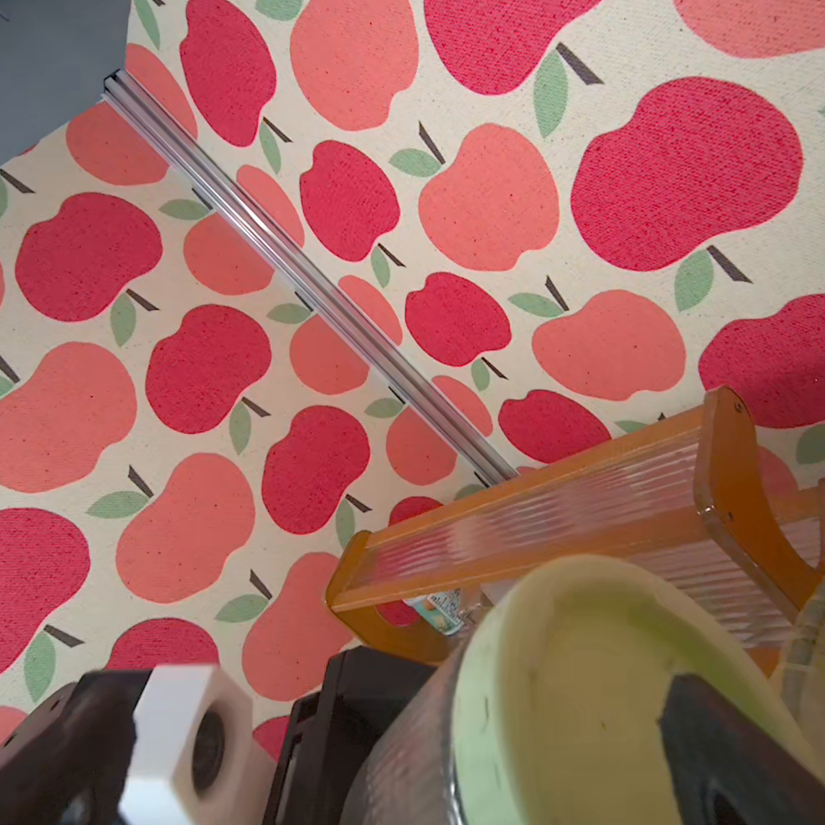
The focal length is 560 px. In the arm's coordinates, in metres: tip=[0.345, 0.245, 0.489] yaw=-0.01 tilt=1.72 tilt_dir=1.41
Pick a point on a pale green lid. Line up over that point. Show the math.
Pale green lid: pixel (590, 636)
Spot straight below the gripper: (473, 785)
Gap right in the image ≈ 0.027 m
Gap up in the image ≈ 0.026 m
Image right, in the arm's axes = (cos(yaw), sin(yaw)) = (cos(-0.01), sin(-0.01)) = (1.000, -0.010)
Image up, in the arm's axes = (-sin(yaw), cos(yaw)) = (0.010, 1.000)
Move = gap right × image right + gap up × image up = 0.027 × (1.000, -0.010) + 0.026 × (0.010, 1.000) = (0.027, 0.026) m
Goal = tip + move = (0.345, 0.245) + (0.027, 0.026) = (0.372, 0.271) m
Length of the move = √(0.027² + 0.026²) = 0.037 m
Lined up to begin with (within 0.02 m)? 0.037 ≥ 0.02, so no
